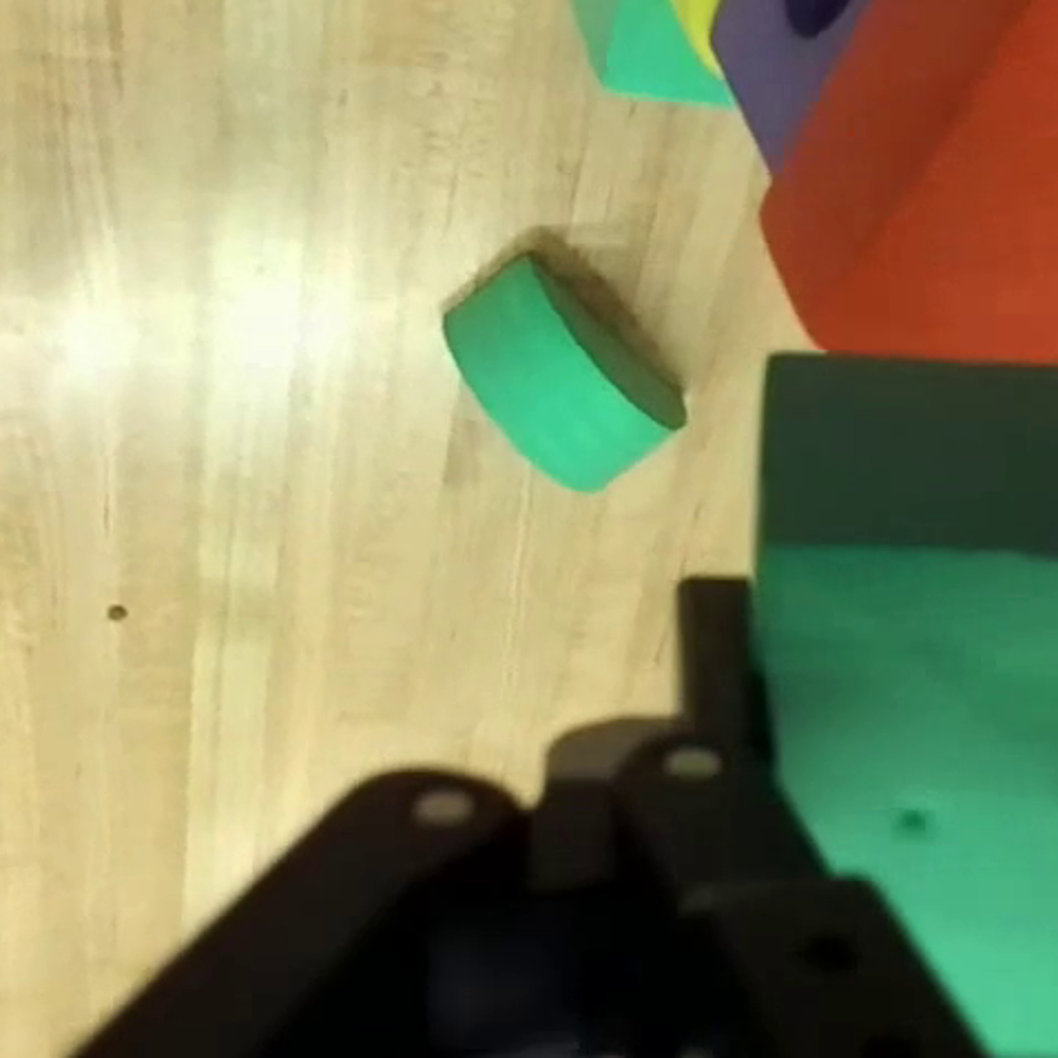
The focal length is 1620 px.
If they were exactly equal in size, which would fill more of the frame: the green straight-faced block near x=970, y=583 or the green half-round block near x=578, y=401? the green straight-faced block
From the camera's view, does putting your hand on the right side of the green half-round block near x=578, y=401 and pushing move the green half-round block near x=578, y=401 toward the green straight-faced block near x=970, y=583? no
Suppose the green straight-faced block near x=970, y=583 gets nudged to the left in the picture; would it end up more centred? yes
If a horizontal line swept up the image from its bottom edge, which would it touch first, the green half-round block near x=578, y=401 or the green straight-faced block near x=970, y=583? the green straight-faced block
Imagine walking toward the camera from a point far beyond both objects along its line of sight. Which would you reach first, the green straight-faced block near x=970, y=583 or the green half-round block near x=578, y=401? the green half-round block
